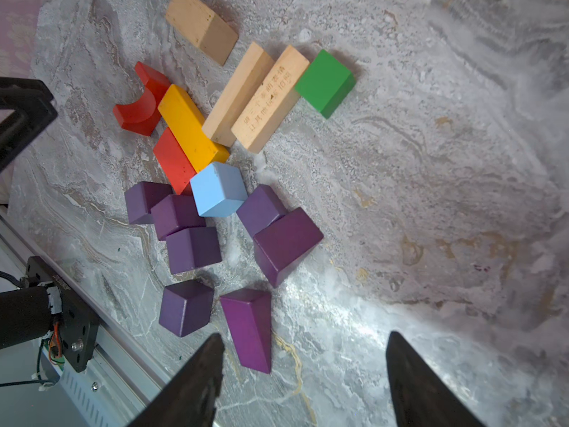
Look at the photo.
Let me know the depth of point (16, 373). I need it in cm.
39.8
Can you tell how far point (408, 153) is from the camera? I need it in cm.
14.6
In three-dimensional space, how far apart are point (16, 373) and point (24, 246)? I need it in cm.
18.2
